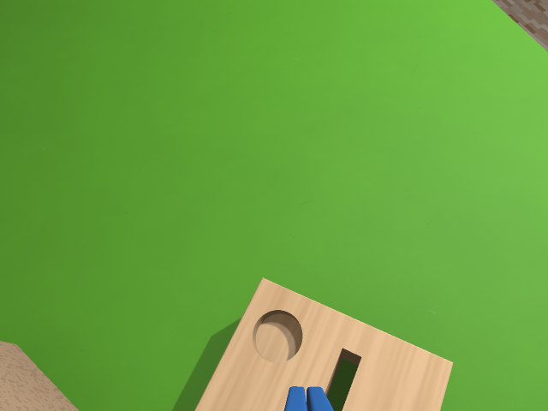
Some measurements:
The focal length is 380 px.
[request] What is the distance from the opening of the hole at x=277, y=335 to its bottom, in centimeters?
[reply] 0.8 centimeters
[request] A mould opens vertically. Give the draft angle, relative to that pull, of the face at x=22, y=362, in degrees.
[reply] 0°
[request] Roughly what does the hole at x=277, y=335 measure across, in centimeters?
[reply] 2.2 centimeters
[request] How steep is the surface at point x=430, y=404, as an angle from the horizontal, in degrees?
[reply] 0°
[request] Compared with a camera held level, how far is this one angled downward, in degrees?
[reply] 60°
